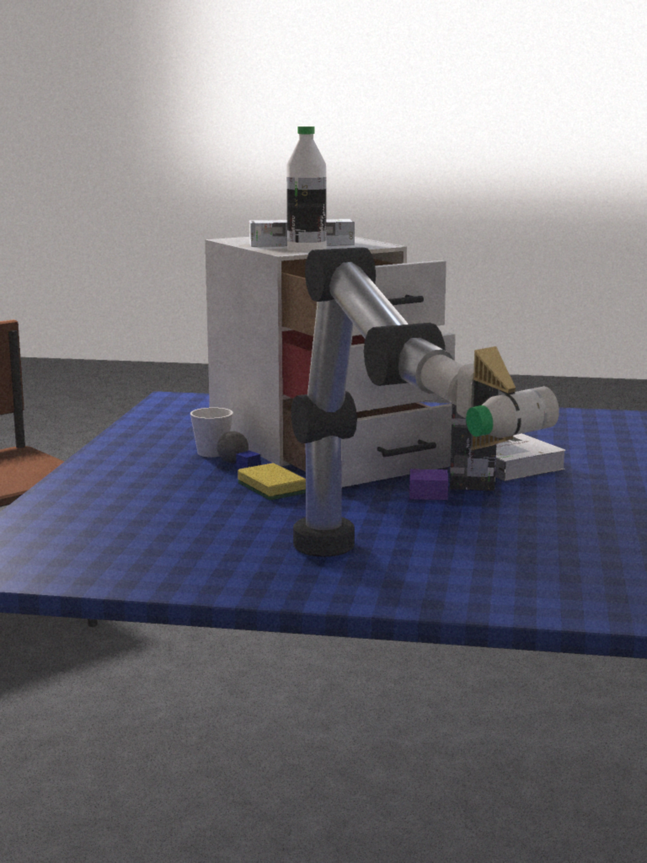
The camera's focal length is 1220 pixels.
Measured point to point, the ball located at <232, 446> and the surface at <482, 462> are 44 cm apart.
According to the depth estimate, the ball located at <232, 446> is 216 cm from the camera.
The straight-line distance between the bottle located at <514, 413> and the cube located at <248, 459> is 95 cm.
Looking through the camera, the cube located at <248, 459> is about 212 cm away.
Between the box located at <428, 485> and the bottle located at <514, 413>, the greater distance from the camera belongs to the box.
